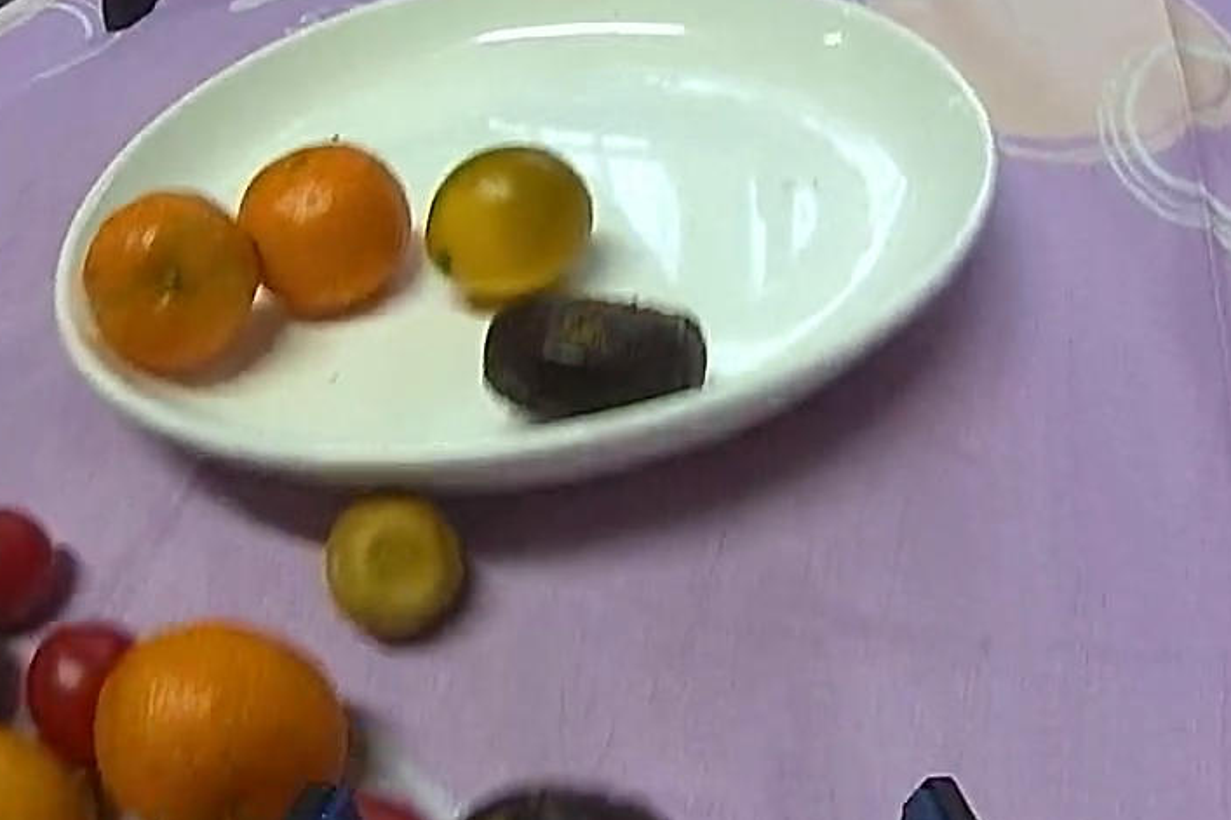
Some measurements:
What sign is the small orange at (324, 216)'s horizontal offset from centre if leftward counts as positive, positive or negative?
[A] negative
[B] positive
B
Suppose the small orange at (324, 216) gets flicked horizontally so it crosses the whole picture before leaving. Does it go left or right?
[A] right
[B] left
A
